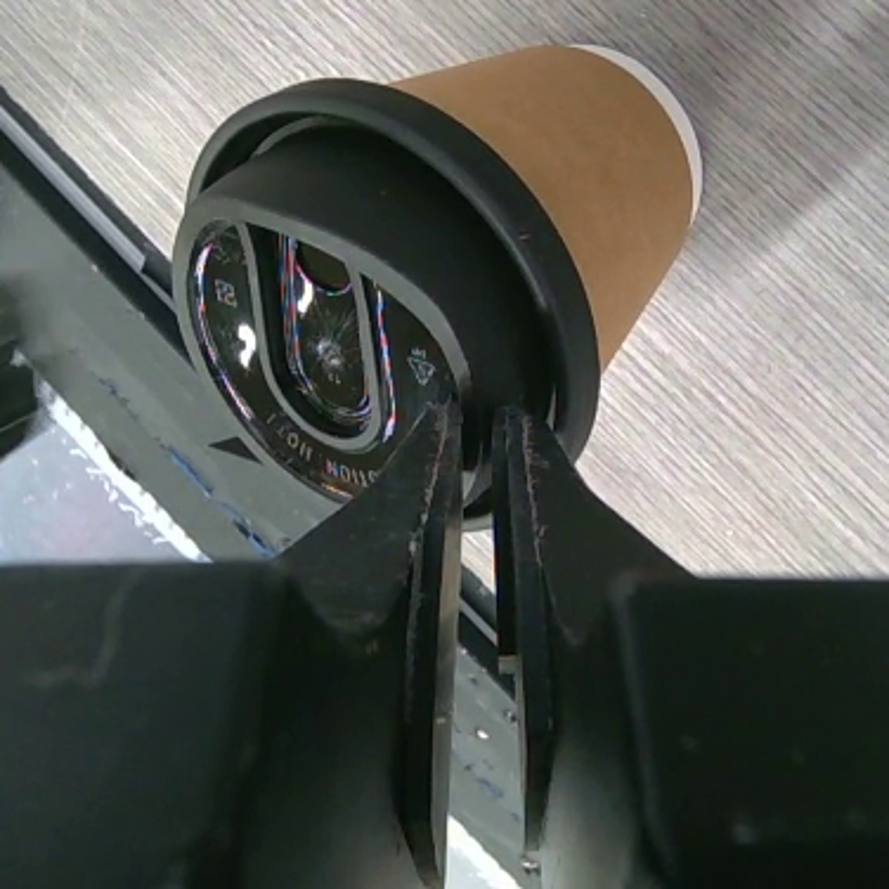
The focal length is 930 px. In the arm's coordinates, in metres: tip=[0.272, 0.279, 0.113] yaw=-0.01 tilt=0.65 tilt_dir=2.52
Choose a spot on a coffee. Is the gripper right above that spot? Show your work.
Coffee: at (561, 192)
Spot straight below the gripper: (654, 275)
Error right in the image ~ -0.001 m
Error up in the image ~ 0.033 m
Image right, in the arm's axes = (cos(yaw), sin(yaw)) = (cos(-0.01), sin(-0.01)) = (1.000, -0.010)
Image up, in the arm's axes = (-sin(yaw), cos(yaw)) = (0.010, 1.000)
Move = error right * image right + error up * image up = -0.001 * (1.000, -0.010) + 0.033 * (0.010, 1.000) = (-0.001, 0.033) m
Target = tip + move = (0.272, 0.279) + (-0.001, 0.033) = (0.271, 0.312) m
Distance to move = sqrt((-0.001)**2 + 0.033**2) = 0.033 m
Lined up (within 0.02 m)? 0.033 >= 0.02, so no
